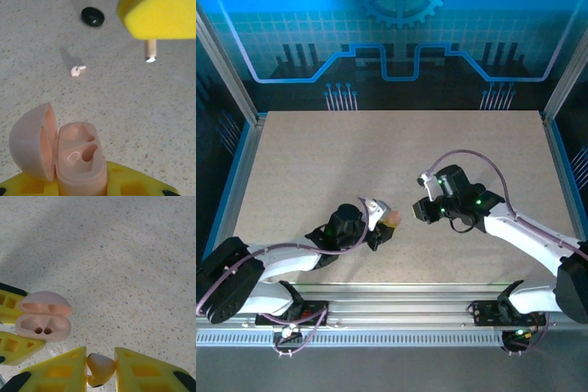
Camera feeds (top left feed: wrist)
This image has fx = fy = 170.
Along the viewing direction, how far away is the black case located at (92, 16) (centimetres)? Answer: Looks like 33.7cm.
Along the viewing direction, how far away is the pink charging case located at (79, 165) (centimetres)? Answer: Looks like 7.3cm.
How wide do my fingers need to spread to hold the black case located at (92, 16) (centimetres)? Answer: I'd estimate 4.8cm.
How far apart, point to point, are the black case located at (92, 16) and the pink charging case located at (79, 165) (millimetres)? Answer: 333mm or so.
